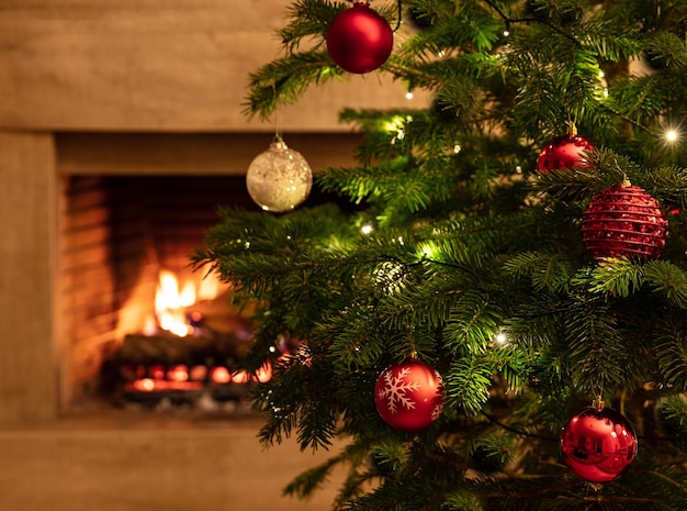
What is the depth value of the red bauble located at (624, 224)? about 111.6 cm
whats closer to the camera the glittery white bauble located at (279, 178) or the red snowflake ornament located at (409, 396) the red snowflake ornament
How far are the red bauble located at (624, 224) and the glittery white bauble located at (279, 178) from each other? about 46.1 cm
